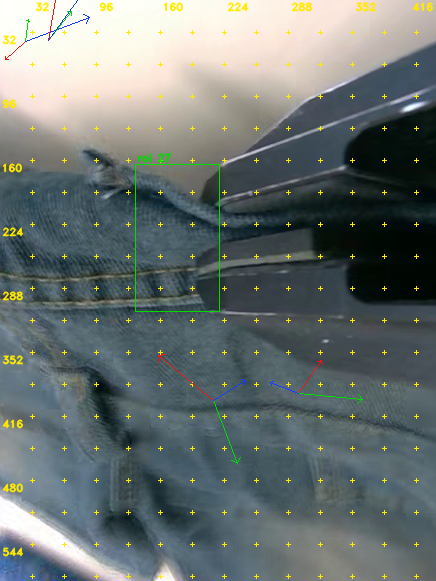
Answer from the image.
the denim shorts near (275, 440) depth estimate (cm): 14
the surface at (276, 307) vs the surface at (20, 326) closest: surface at (276, 307)
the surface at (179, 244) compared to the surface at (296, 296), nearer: surface at (296, 296)
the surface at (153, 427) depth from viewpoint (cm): 16
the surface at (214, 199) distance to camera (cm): 8
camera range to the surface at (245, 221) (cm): 7
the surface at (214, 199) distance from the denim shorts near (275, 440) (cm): 10
